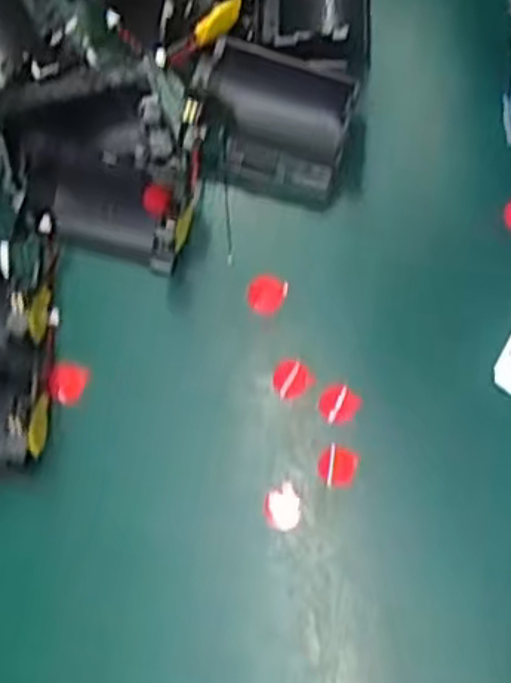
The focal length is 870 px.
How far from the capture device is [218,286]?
1.294 ft

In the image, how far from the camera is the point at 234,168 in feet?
1.271

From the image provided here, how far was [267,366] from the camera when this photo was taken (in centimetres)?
39.2

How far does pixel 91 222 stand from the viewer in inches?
15.37

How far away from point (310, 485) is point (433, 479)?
0.053 meters

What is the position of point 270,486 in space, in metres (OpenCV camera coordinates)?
(0.007, 0.062, 0.390)

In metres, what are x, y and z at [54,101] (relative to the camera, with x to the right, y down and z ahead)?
(-0.087, -0.104, 0.375)

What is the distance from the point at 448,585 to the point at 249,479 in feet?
0.314

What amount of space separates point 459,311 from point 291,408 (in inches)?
3.45

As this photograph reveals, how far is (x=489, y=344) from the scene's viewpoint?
1.264ft

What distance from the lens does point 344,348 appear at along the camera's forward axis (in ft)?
1.275

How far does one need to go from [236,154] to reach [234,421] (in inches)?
4.66

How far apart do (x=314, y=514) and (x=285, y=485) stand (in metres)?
0.018

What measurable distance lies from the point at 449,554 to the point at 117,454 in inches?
5.90

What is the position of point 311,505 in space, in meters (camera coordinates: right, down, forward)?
(0.025, 0.070, 0.385)

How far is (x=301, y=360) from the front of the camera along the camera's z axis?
0.390m

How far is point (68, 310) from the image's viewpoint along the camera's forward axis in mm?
400

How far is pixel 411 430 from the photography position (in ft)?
1.257
